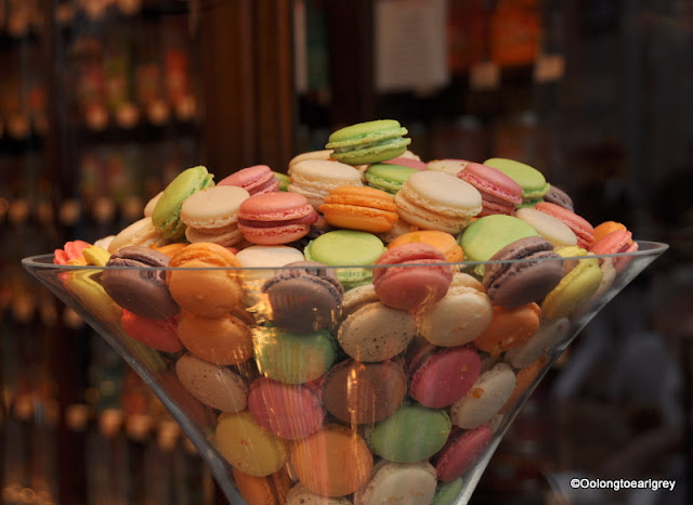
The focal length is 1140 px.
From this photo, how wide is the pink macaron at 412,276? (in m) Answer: 0.039 m
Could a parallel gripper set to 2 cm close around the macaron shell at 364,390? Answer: no
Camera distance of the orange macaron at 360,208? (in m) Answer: 0.620 m
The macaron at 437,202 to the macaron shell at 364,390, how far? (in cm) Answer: 11.6 cm
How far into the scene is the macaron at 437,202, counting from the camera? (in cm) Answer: 62.5 cm
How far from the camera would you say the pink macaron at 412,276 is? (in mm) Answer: 546 mm
